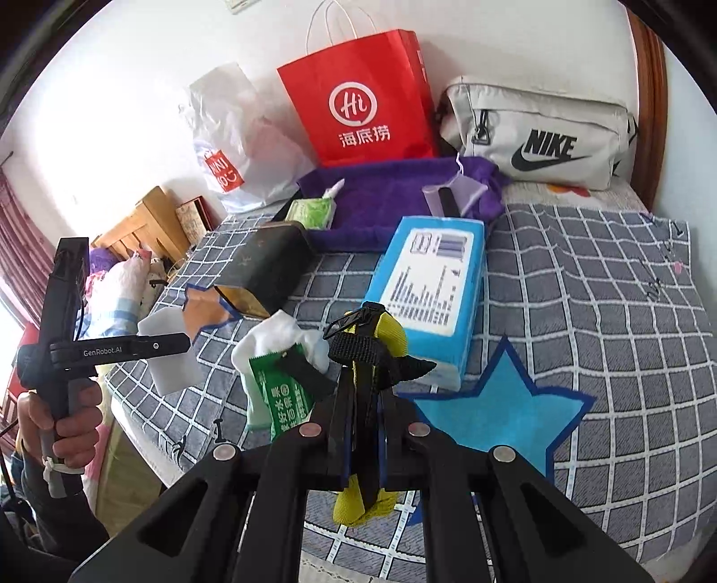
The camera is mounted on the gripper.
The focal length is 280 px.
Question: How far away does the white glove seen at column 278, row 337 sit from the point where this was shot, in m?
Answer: Estimated at 0.27 metres.

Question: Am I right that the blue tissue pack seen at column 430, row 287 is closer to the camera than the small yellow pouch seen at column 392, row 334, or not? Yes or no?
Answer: No

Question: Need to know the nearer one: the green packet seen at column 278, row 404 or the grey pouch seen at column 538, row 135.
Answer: The nearer one is the green packet.

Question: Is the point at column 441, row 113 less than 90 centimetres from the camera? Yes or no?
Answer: Yes

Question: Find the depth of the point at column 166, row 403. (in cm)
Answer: Estimated at 29 centimetres.

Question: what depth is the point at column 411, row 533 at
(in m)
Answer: Depth: 0.15 metres.

